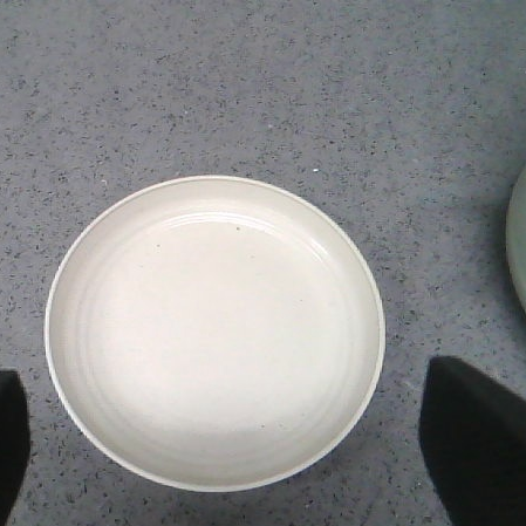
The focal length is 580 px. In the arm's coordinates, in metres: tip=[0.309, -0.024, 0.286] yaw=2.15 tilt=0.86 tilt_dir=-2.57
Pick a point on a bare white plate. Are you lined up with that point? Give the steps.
Bare white plate: at (214, 327)
Going straight down, the gripper lands at: (206, 494)
Error right in the picture ≈ 0.003 m
Error up in the picture ≈ 0.095 m
Picture right, in the arm's axes = (cos(yaw), sin(yaw)) = (cos(2.15), sin(2.15)) = (-0.547, 0.837)
Picture up, in the arm's axes = (-sin(yaw), cos(yaw)) = (-0.837, -0.547)
Move = error right · picture right + error up · picture up = 0.003 · (-0.547, 0.837) + 0.095 · (-0.837, -0.547) = (-0.081, -0.049) m
Goal = tip + move = (0.309, -0.024) + (-0.081, -0.049) = (0.228, -0.073) m
Distance to move = √((-0.081)² + (-0.049)²) = 0.095 m
Lined up (within 0.02 m)? 0.095 ≥ 0.02, so no
